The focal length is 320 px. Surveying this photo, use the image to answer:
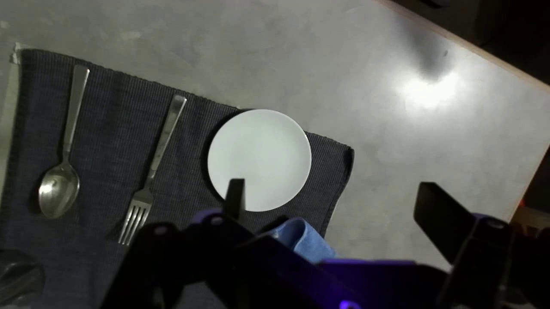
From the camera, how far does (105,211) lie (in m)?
0.406

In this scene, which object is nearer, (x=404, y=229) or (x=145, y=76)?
(x=145, y=76)

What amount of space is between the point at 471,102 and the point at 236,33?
0.369 meters

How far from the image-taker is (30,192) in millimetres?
383

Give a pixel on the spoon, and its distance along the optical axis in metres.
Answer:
(69, 141), 0.379 metres

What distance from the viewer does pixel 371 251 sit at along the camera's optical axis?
50.6 centimetres

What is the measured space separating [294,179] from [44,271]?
0.346 metres

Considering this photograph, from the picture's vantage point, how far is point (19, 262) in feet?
1.283

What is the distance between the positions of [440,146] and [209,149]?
354 mm

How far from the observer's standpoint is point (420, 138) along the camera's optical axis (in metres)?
0.481

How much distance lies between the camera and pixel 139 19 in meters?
0.370

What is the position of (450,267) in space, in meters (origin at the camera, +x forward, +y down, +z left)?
(0.551, 0.194, -0.305)

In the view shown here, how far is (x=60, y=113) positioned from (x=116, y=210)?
13.5 centimetres

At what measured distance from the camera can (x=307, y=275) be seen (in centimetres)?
8.0

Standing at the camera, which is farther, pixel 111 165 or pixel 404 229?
pixel 404 229

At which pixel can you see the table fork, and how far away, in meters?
(155,165), 0.405 meters

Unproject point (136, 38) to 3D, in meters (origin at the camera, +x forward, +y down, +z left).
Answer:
(0.374, -0.139, 0.164)

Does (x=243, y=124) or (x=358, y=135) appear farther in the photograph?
(x=358, y=135)

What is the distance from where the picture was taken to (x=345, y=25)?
16.59 inches
